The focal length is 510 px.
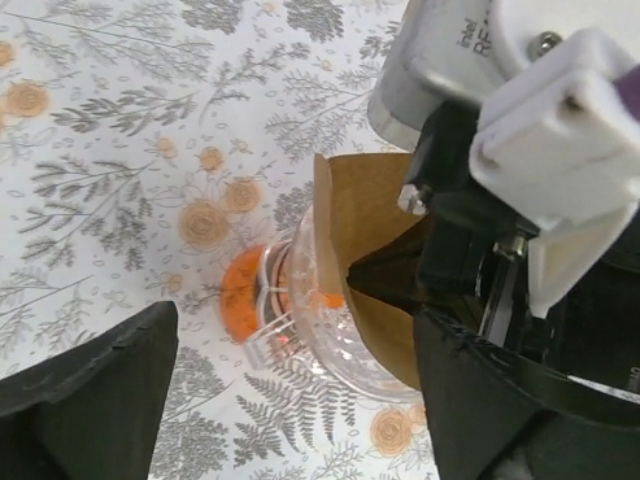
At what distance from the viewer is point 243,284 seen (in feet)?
1.34

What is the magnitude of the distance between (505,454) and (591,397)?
1.6 cm

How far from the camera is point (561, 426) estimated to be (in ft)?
0.22

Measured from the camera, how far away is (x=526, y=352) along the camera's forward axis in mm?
122

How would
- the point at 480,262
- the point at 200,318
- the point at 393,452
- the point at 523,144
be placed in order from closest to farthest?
the point at 523,144
the point at 480,262
the point at 200,318
the point at 393,452

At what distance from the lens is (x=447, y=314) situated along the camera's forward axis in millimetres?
134

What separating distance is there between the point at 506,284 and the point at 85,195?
0.34 meters

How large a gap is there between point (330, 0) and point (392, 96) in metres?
0.44

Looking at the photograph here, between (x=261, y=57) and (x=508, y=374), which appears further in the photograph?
(x=261, y=57)

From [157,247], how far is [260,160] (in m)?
0.11

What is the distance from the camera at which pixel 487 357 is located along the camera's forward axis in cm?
10.1

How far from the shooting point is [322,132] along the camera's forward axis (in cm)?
45.8

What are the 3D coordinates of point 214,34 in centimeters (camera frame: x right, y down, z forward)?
(-9.1, -17.7, 43.5)

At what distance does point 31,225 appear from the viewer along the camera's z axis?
35.8 centimetres

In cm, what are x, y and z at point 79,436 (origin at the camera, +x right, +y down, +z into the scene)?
(-4.0, 3.3, 8.2)

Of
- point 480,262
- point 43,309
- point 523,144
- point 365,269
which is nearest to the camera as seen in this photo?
point 523,144

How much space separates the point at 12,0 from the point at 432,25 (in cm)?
41.5

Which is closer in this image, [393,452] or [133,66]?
[133,66]

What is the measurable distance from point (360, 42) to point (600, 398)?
0.46 meters

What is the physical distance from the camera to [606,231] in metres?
0.09

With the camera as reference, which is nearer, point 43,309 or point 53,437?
point 53,437

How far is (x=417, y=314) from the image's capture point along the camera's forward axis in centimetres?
14.6

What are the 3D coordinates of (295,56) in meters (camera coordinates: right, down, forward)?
(-0.023, -0.166, 0.460)
